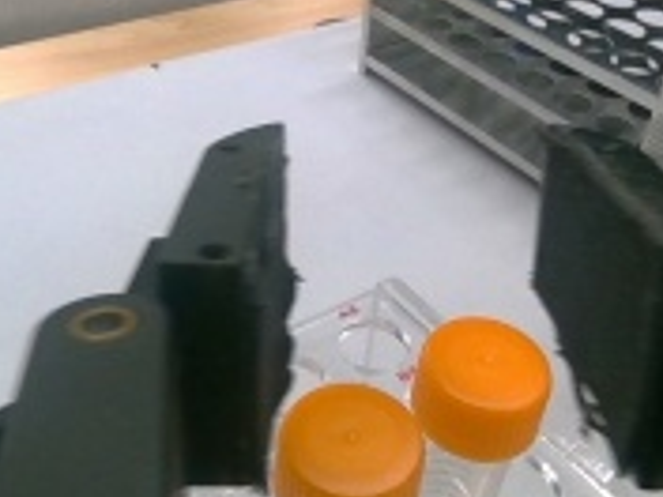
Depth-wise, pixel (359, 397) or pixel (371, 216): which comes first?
pixel (359, 397)
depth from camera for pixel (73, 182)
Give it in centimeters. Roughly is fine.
about 36 centimeters
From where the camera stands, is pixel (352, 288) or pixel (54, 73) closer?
pixel (352, 288)
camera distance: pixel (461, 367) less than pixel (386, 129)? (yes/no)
yes
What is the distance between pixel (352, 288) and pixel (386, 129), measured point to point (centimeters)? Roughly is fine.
about 12 centimeters
